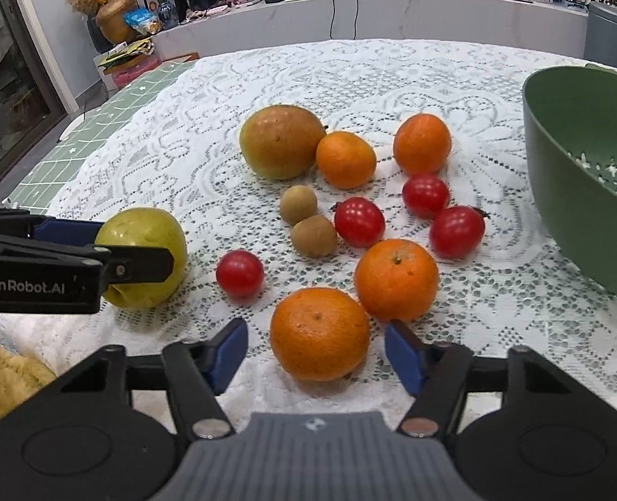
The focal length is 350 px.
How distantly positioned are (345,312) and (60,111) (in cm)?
297.7

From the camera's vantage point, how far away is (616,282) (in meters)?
0.14

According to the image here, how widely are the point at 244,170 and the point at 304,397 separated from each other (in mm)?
207

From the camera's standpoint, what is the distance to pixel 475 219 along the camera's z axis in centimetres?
18.9

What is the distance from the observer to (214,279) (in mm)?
232

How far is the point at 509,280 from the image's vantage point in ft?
0.60

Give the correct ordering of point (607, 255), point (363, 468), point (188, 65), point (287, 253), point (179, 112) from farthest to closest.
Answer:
point (188, 65) → point (179, 112) → point (287, 253) → point (607, 255) → point (363, 468)

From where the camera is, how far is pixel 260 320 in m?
0.20

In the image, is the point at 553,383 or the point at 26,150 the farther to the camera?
the point at 26,150

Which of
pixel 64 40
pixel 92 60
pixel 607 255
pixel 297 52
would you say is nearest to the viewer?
pixel 607 255

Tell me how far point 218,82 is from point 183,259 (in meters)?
0.39

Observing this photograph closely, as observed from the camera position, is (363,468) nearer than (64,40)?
Yes

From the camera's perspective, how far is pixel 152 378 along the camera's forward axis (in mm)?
86

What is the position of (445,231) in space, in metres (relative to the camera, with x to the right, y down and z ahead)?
(0.079, -0.011, 0.195)

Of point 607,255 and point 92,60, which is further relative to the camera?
point 92,60

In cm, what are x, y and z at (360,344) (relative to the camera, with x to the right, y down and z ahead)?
(2.3, 4.2, 15.6)

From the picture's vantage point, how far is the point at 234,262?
20.7cm

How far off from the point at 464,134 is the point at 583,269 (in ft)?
0.56

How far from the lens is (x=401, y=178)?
26.1cm

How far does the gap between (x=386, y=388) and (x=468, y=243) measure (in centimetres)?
9.3

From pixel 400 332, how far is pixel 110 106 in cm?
67.6

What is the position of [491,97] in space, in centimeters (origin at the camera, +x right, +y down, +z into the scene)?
(19.9, -16.6, 32.5)

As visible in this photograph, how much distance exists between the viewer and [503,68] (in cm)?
37.2
